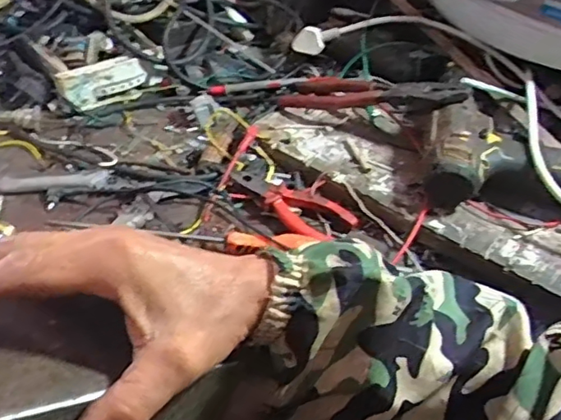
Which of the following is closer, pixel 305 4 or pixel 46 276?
pixel 46 276

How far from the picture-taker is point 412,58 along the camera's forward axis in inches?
28.20

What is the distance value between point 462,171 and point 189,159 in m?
0.27

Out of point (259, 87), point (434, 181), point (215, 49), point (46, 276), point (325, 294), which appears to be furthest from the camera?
point (215, 49)

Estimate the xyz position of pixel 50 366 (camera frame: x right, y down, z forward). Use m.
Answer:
(-0.110, 0.075, 0.282)

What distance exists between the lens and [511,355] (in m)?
0.40

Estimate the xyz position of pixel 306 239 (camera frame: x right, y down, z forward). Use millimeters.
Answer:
(23, 26, 519)

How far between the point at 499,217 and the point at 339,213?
14.7 cm

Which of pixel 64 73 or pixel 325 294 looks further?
pixel 64 73

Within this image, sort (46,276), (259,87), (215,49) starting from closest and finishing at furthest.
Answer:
(46,276) < (259,87) < (215,49)

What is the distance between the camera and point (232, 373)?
34.6 centimetres

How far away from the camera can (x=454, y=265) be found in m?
0.52

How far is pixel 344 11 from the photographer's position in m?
0.79

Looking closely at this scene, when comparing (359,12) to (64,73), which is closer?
(64,73)

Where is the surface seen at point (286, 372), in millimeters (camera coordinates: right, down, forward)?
(3, 93, 336)

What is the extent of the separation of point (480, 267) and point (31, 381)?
0.37 m

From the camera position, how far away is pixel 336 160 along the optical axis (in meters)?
0.60

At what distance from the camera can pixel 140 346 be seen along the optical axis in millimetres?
289

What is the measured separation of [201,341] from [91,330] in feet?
0.22

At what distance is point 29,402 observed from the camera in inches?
10.18

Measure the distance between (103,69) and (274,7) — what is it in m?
0.27

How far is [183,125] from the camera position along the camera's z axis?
668 millimetres

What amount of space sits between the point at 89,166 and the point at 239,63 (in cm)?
26.1
